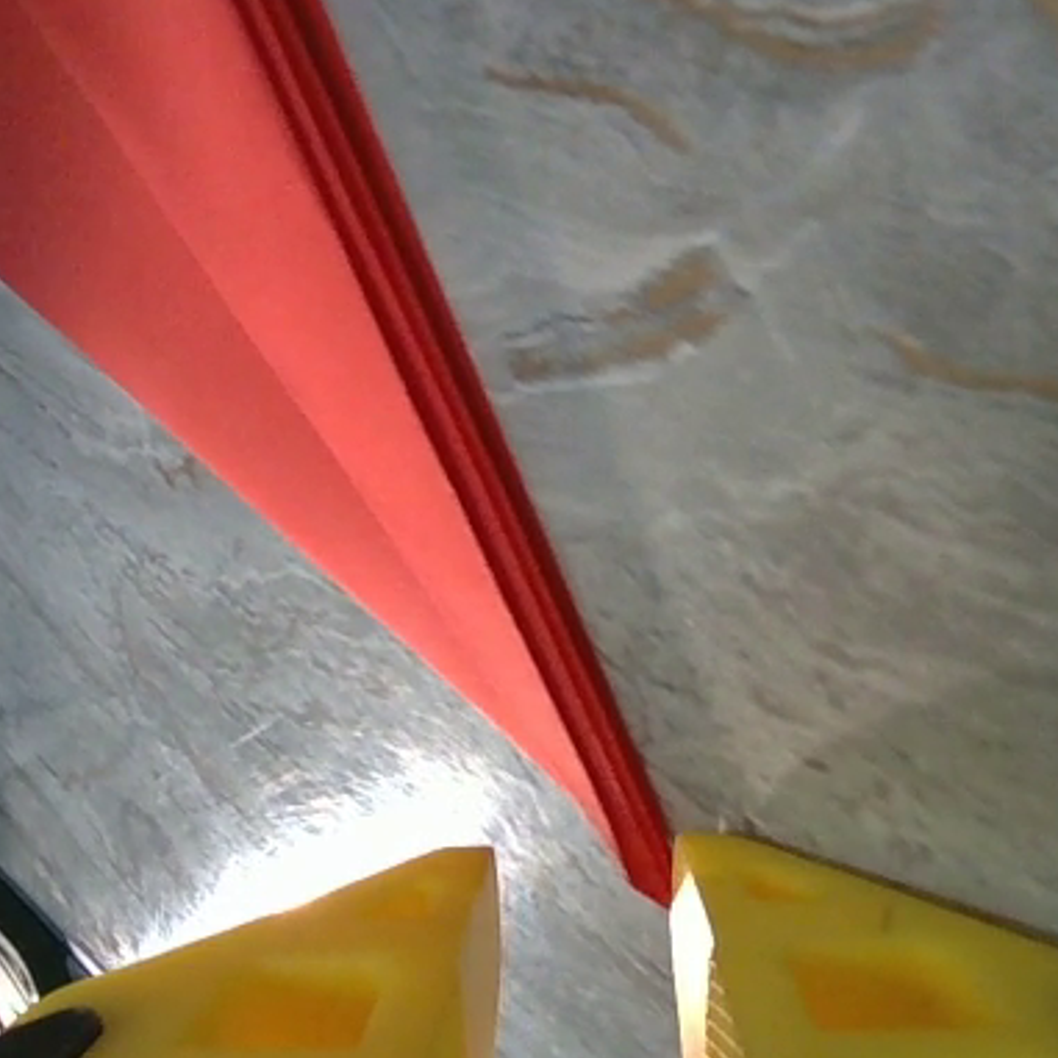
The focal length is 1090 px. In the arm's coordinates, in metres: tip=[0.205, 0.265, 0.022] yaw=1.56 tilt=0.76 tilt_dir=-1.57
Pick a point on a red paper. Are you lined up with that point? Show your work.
Red paper: at (106, 43)
Going straight down, the gripper lands at: (642, 846)
Offset right in the picture ≈ -0.068 m
Offset up in the picture ≈ 0.066 m
Picture right, in the arm's axes = (cos(yaw), sin(yaw)) = (cos(1.56), sin(1.56)) = (0.011, 1.000)
Picture up, in the arm's axes = (-sin(yaw), cos(yaw)) = (-1.000, 0.011)
Move = offset right × picture right + offset up × picture up = -0.068 × (0.011, 1.000) + 0.066 × (-1.000, 0.011) = (-0.067, -0.067) m
Target = tip + move = (0.205, 0.265) + (-0.067, -0.067) = (0.138, 0.198) m
Length of the move = √((-0.067)² + (-0.067)²) = 0.095 m
Lined up (within 0.02 m)? 0.095 ≥ 0.02, so no
